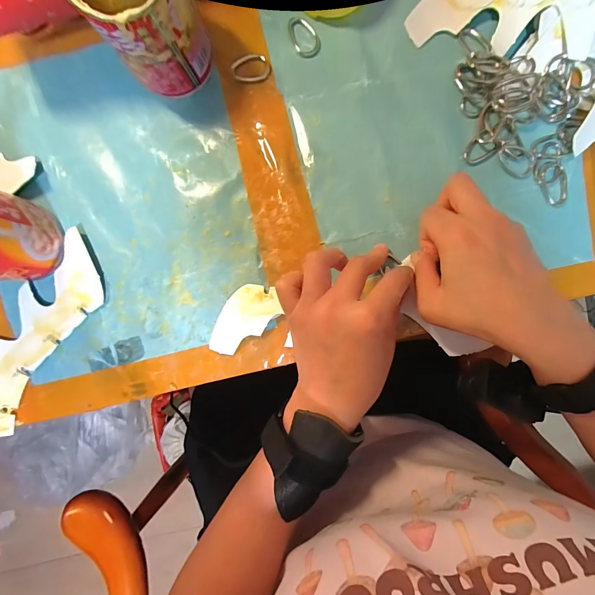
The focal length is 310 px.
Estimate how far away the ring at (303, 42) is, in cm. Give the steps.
Edge pixels: (293, 16), (314, 57)
True span ≈ 3.5 cm
Span in pixels = √((314 − 293)² + (57 − 16)²) = 46 px
Distance = focal length × true span / span in pixels = 310 × 3.5 / 46 = 23.6 cm
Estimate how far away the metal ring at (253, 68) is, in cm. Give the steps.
Edge pixels: (230, 68), (272, 69)
True span ≈ 3.2 cm
Span in pixels = √((272 − 230)² + (69 − 68)²) = 42 px
Distance = focal length × true span / span in pixels = 310 × 3.2 / 42 = 23.6 cm
